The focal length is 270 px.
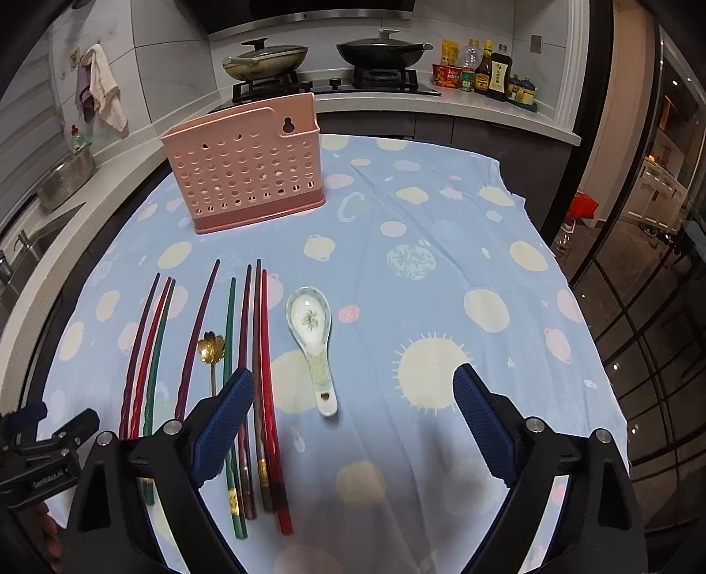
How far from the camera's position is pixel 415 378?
0.200 meters

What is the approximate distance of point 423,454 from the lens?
0.535ft

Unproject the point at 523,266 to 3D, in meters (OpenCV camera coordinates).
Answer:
(0.199, -0.036, 0.277)

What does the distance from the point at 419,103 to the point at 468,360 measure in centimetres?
71.9

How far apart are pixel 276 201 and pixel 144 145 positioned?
2.305 feet

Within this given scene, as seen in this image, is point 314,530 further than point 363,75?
No

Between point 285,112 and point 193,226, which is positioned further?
point 193,226

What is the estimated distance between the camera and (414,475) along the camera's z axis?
0.154m

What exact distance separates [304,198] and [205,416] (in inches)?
12.14

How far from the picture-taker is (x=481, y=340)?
0.718ft

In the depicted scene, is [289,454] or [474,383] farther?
[289,454]

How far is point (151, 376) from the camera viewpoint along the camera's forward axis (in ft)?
0.639

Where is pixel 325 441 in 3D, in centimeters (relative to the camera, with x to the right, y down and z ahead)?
(-2.0, 10.1, 17.1)

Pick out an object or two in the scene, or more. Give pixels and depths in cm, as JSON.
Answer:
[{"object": "pink perforated holder", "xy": [247, 177], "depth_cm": 28.4}, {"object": "white porcelain spoon", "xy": [309, 322], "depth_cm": 23.0}]

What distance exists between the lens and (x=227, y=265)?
0.281 meters

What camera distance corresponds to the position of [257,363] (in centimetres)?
20.7

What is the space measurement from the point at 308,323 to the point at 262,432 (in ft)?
0.320

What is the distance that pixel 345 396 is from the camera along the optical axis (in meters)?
0.192
